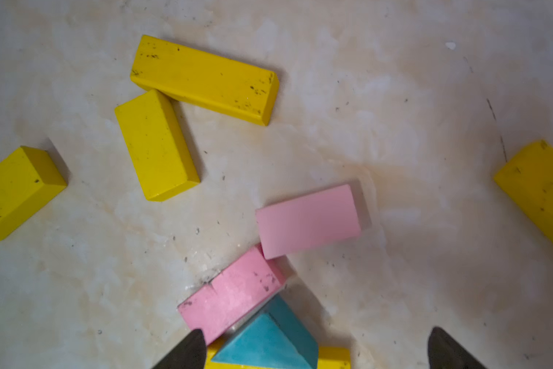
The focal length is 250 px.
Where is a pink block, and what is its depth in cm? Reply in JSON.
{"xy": [249, 281], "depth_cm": 15.1}
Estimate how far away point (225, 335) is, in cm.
15.9
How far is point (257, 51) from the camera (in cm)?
17.1
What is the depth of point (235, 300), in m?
0.151
